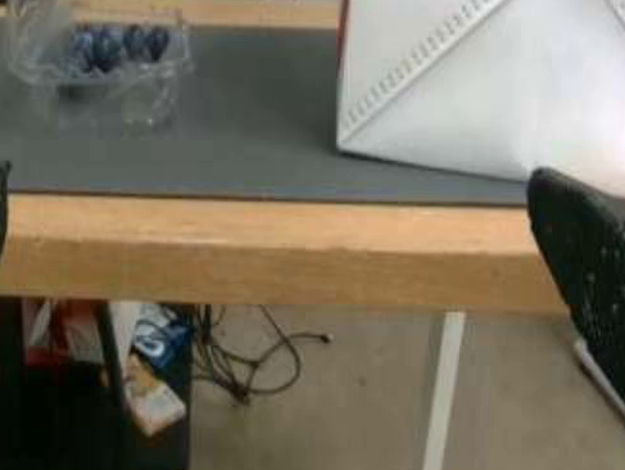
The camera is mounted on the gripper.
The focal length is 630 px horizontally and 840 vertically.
The spot at pixel x=431, y=465 is it farther from camera than the spot at pixel x=617, y=461?
1) No 2) Yes
1

Checking: how far is the spot at pixel x=436, y=248 from my camera right now?
1) 1 inch 2) 3 inches 3) 11 inches 4) 5 inches
3

i need the depth for the spot at pixel x=444, y=176
1) 13 inches 2) 21 inches 3) 5 inches 4) 8 inches
1

Which object lies further away from the lens, the spot at pixel x=408, y=235 or the spot at pixel x=380, y=35?
1) the spot at pixel x=408, y=235 2) the spot at pixel x=380, y=35
2

